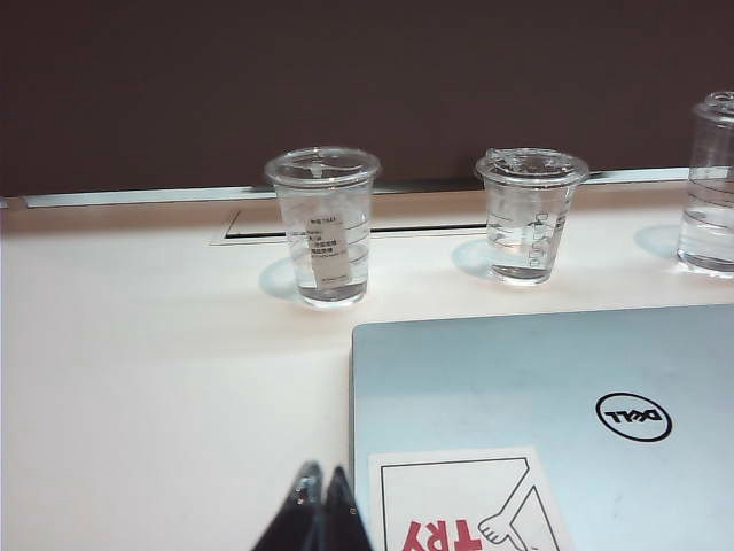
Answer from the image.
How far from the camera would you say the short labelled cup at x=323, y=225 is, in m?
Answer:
Looking through the camera, the short labelled cup at x=323, y=225 is about 0.417 m away.
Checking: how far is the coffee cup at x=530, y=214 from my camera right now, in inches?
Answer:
From where the picture was taken, the coffee cup at x=530, y=214 is about 17.6 in away.
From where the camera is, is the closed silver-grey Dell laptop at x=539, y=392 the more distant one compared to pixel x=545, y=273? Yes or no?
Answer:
No
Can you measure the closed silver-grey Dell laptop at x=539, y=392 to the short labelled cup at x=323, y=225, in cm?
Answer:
The distance separating the closed silver-grey Dell laptop at x=539, y=392 and the short labelled cup at x=323, y=225 is roughly 20.5 cm.
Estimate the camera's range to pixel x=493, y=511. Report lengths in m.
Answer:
From the viewpoint of this photo, pixel x=493, y=511 is 0.253 m away.
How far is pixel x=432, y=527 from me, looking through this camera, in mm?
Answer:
From the viewpoint of this photo, pixel x=432, y=527 is 246 mm away.
